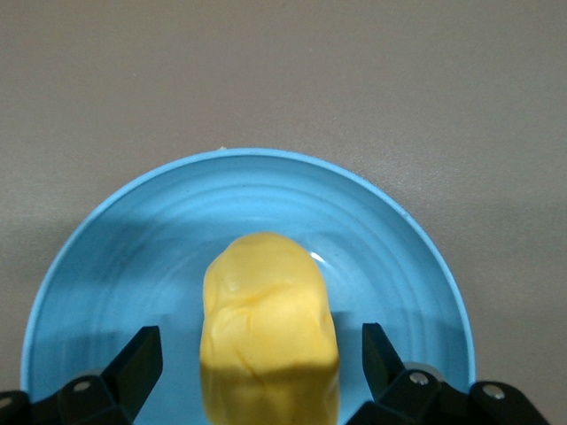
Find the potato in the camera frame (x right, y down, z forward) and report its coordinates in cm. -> (-0.6, 3.8, 11.6)
